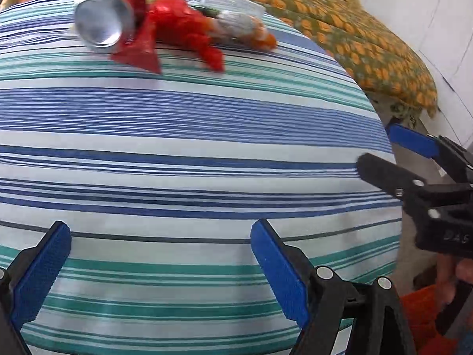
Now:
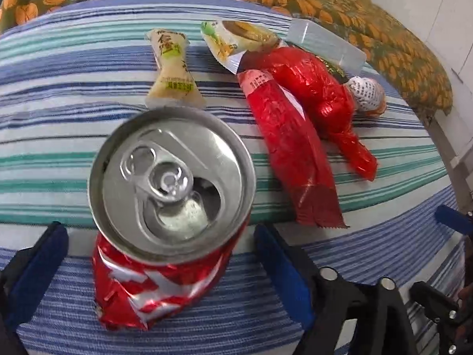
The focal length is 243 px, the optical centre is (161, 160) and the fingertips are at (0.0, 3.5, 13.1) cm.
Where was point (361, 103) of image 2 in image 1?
[227, 27]
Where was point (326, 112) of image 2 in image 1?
[177, 26]
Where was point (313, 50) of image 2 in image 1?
[206, 4]
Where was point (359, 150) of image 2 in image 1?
[210, 51]
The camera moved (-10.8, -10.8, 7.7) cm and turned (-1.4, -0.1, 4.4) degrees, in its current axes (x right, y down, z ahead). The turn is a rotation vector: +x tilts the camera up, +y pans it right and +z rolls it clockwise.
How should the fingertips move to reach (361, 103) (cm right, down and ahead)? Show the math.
Match in image 1: (227, 27)
Lens distortion: too large to triangulate
Estimated depth ≈ 15.0 cm
Right of the camera ≈ 17.1 cm
Down from the camera ≈ -4.9 cm
Offset = (right, down, depth) − fingertips = (17.1, -4.9, 15.0) − (0.0, 3.5, 13.1) = (17.1, -8.4, 1.9) cm
Would the fingertips close on that exact spot? no
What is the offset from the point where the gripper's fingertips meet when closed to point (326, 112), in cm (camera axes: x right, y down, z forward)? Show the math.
Match in image 1: (177, 26)
Lens distortion: too large to triangulate
Estimated depth ≈ 13.7 cm
Right of the camera ≈ 11.4 cm
Down from the camera ≈ -3.3 cm
Offset = (right, down, depth) − fingertips = (11.4, -3.3, 13.7) − (0.0, 3.5, 13.1) = (11.4, -6.8, 0.6) cm
Would the fingertips close on that exact spot? no
